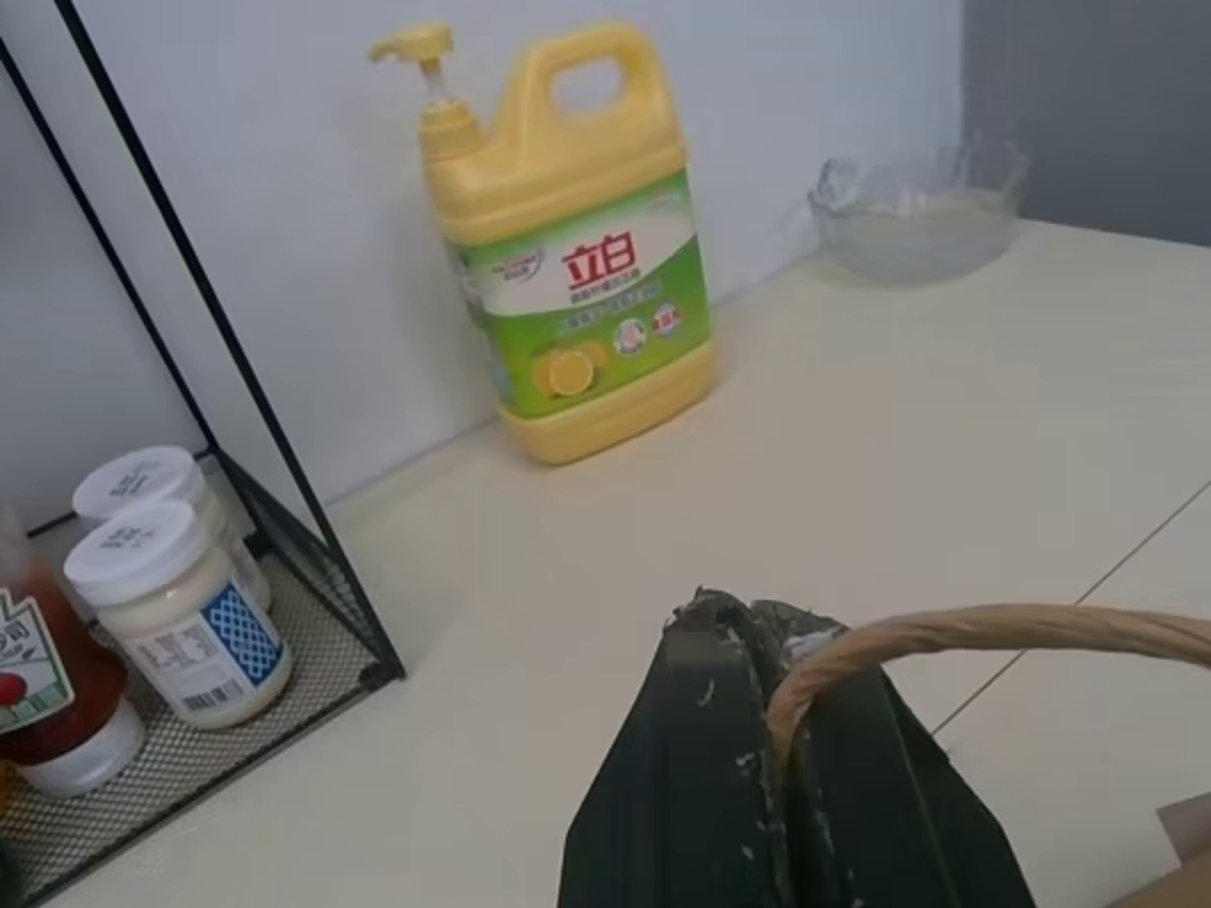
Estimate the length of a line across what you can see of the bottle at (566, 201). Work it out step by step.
True span ≈ 21.7 cm
Edge pixels: (517, 67), (649, 427)
Apparent span = sqrt((649 - 517)^2 + (427 - 67)^2) = 383 px
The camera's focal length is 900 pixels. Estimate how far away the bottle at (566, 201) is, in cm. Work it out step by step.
Distance = focal length * true span / apparent span = 900 * 21.7 / 383 = 51.0 cm
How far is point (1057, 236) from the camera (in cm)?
69.9
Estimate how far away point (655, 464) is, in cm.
55.7
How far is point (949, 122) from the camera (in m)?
0.796
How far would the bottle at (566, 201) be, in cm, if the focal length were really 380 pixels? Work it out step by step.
Distance = focal length * true span / apparent span = 380 * 21.7 / 383 = 21.5 cm
